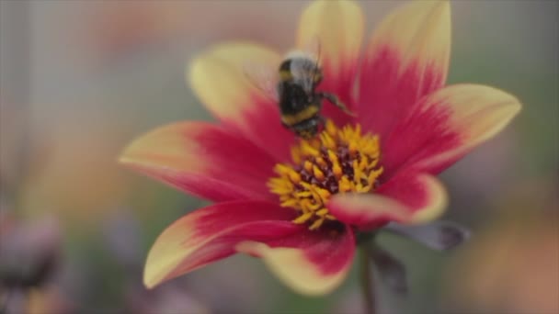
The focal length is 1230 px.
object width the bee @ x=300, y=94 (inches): 0.4
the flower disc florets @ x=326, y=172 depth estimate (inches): 8.5
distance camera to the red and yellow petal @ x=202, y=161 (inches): 8.7
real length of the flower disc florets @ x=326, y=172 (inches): 0.8
